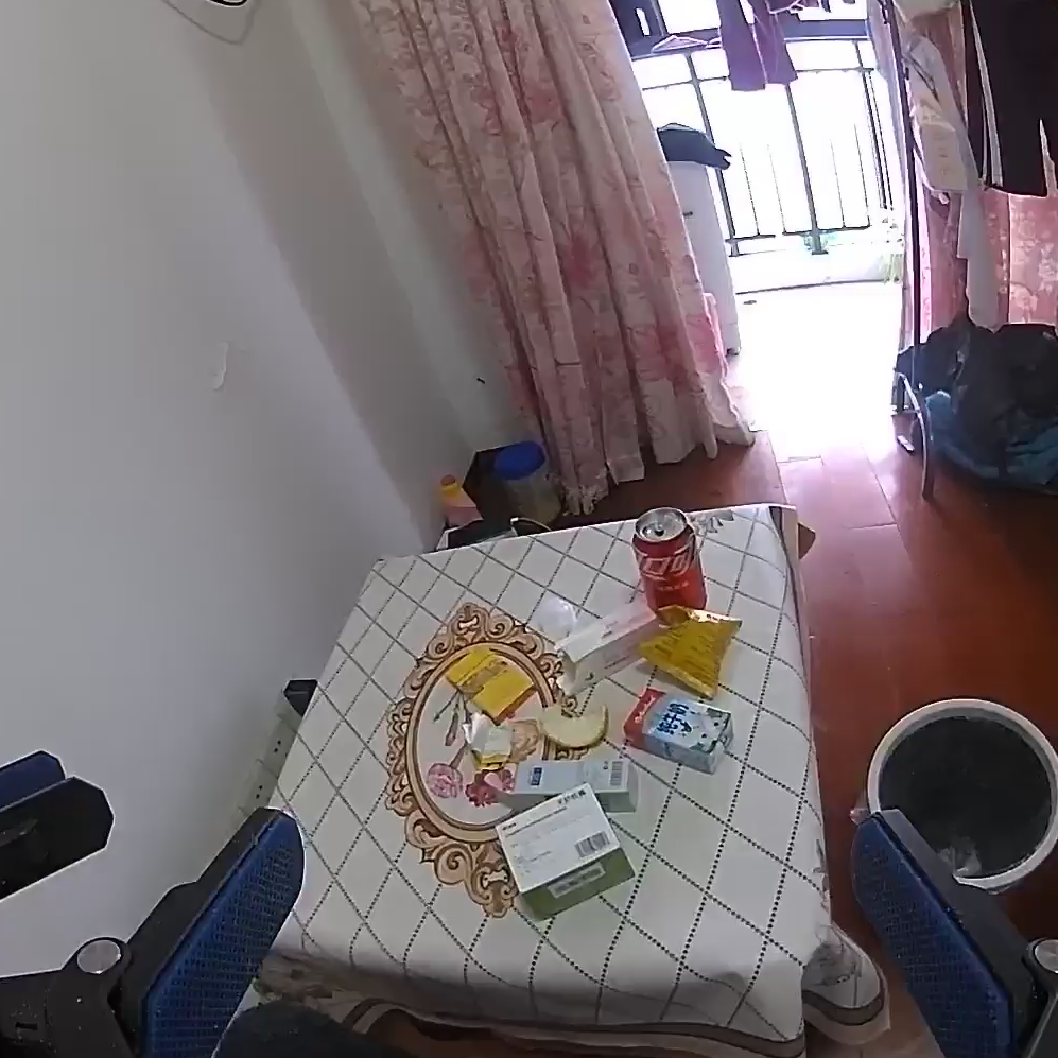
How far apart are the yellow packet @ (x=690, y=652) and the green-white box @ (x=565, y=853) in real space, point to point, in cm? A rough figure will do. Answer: 23 cm
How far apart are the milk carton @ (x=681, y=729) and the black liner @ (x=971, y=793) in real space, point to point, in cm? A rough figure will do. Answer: 50 cm
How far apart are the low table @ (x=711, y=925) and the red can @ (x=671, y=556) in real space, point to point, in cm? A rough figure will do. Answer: 34 cm
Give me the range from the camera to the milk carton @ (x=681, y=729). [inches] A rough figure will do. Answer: 22 in, roughly.
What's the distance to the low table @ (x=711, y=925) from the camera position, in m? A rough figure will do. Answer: The camera is 0.45 m from the low table @ (x=711, y=925).
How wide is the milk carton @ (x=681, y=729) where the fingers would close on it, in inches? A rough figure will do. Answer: Somewhere near 2 in.
